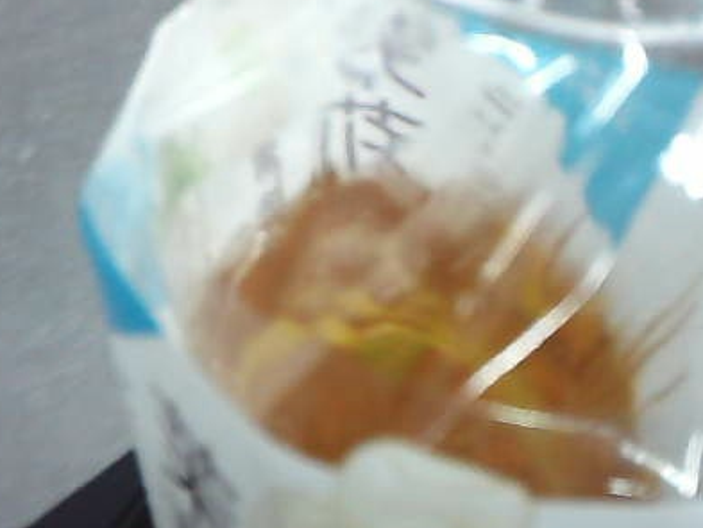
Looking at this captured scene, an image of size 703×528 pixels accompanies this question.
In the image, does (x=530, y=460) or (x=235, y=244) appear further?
(x=235, y=244)

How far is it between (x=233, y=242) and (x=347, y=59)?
4.65 inches

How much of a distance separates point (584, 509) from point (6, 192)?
0.459m

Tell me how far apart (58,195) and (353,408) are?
12.65 inches

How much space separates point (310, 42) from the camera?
35.1 cm

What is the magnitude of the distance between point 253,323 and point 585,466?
14.7 centimetres

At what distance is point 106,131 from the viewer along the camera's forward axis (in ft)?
1.624

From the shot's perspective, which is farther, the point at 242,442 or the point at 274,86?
the point at 274,86

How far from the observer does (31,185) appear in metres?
0.480

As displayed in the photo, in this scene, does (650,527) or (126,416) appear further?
(126,416)

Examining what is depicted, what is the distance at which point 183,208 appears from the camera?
287mm

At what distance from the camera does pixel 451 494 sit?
0.206ft

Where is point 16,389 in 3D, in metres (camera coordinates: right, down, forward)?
(-0.163, 0.061, 0.410)

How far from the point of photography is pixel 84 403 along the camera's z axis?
0.401 meters

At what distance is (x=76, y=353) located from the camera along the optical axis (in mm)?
416

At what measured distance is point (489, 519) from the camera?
6.3 cm

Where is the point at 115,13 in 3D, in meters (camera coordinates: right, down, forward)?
(-0.159, -0.169, 0.550)
